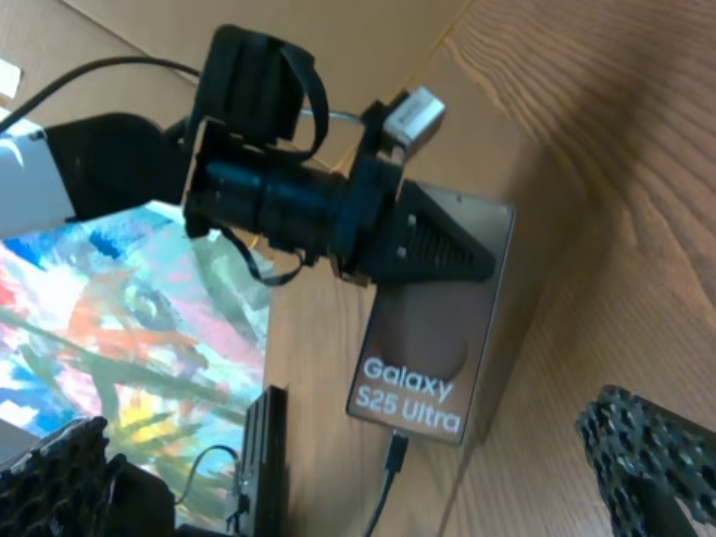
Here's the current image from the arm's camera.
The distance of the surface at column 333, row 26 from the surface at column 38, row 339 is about 90.8 cm.
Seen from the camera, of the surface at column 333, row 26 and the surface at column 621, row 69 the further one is the surface at column 333, row 26.
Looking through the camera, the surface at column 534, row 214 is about 36.7 cm away.
